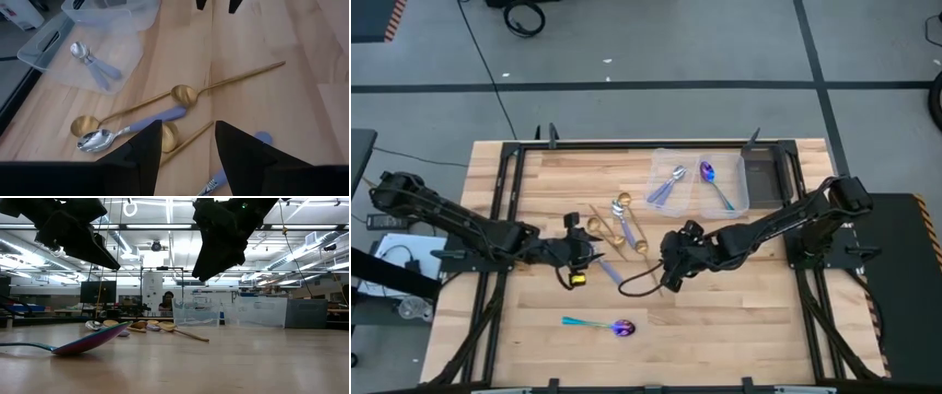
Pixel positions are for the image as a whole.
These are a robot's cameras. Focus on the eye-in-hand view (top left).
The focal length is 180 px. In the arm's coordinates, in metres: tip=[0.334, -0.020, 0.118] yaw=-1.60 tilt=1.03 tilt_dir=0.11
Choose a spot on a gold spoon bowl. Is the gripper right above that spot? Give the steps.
Gold spoon bowl: pixel (170, 136)
Going straight down, the gripper lands at: (209, 179)
Gap right in the image: about -0.043 m
Gap up in the image: about 0.052 m
Image right, in the arm's axes = (cos(yaw), sin(yaw)) = (cos(-1.60), sin(-1.60)) = (-0.029, -1.000)
Image up, in the arm's axes = (-sin(yaw), cos(yaw)) = (1.000, -0.029)
Move = gap right * image right + gap up * image up = -0.043 * (-0.029, -1.000) + 0.052 * (1.000, -0.029) = (0.053, 0.041) m
Target = tip + move = (0.334, -0.020) + (0.053, 0.041) = (0.387, 0.021) m
Length of the move = sqrt(0.053^2 + 0.041^2) = 0.067 m
Lined up (within 0.02 m)? 0.067 >= 0.02, so no
